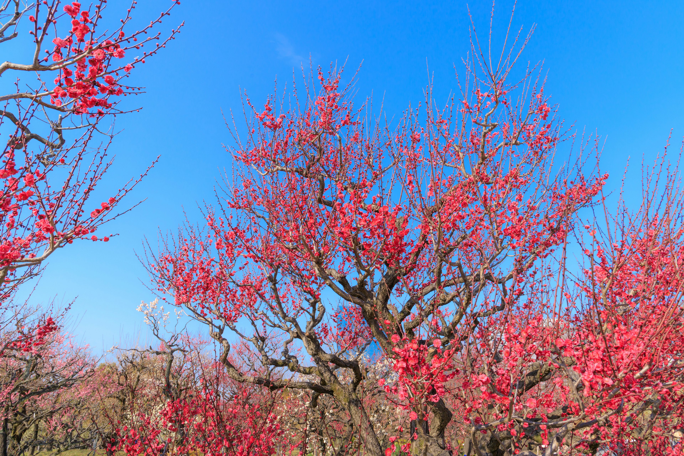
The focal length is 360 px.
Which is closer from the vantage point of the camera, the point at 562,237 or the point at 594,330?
the point at 594,330

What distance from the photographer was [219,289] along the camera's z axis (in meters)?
10.0

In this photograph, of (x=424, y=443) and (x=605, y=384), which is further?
(x=424, y=443)

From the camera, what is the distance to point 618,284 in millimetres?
7914

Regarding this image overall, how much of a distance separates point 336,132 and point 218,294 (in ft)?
18.0

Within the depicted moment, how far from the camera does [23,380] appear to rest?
40.5 ft

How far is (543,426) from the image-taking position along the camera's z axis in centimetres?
394

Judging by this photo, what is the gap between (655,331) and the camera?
9.92 feet

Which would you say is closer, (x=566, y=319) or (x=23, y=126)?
(x=23, y=126)

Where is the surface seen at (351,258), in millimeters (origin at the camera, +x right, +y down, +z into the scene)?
(163, 508, 6027)

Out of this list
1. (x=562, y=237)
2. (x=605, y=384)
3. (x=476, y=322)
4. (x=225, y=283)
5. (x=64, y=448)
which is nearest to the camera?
(x=605, y=384)

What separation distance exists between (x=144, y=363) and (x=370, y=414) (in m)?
14.6

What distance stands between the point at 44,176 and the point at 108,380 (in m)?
21.3

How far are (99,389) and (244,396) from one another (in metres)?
3.42

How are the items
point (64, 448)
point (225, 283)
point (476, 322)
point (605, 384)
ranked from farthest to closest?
point (64, 448) > point (225, 283) > point (476, 322) > point (605, 384)

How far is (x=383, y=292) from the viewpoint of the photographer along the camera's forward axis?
21.7ft

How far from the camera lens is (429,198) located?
5926 mm

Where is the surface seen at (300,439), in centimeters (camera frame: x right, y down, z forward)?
(-151, 770, 1304)

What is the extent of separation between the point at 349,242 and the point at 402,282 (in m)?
1.04

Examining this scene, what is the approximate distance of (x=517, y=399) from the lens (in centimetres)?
483

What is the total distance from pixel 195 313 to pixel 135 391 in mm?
6678

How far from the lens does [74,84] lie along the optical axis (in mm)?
3463

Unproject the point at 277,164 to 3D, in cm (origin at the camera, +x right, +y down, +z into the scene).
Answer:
(-151, -147, 836)
